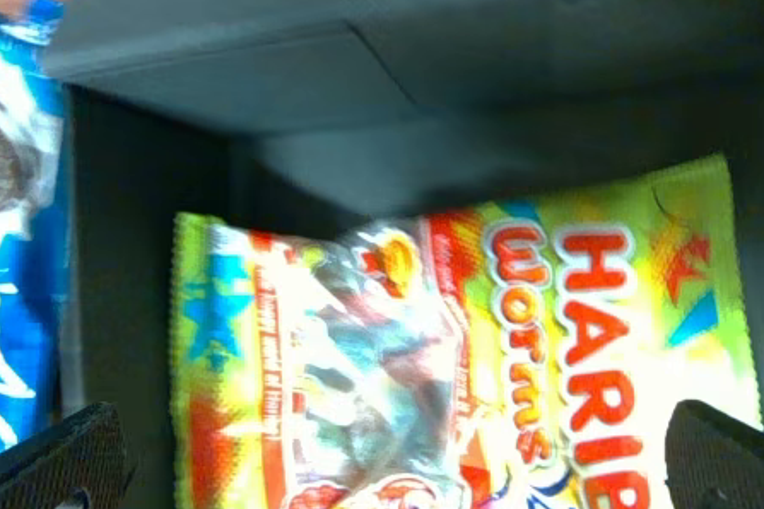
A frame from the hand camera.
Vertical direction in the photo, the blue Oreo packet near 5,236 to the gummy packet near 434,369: down.
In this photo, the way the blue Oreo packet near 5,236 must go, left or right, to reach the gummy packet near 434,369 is right.
